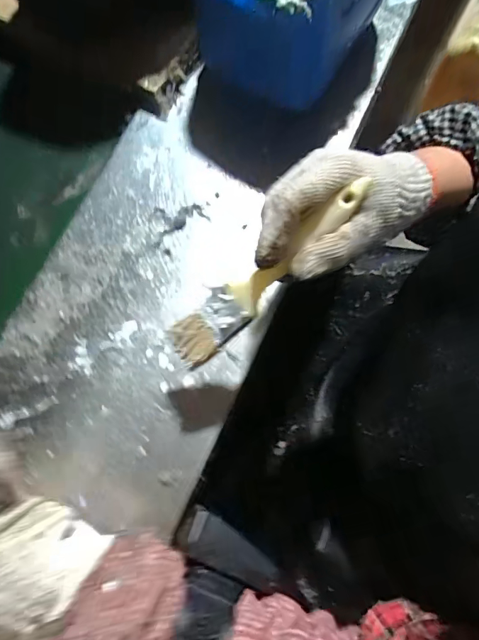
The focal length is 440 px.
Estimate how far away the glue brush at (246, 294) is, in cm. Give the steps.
Opposite edges: (177, 354), (371, 180)
Actual span across the line of sight ≈ 18.3 cm
Apparent span = √((371 − 177)² + (354 − 180)²) = 261 px
Distance = focal length × actual span ÷ apparent span = 440 × 18.3 ÷ 261 = 30.9 cm
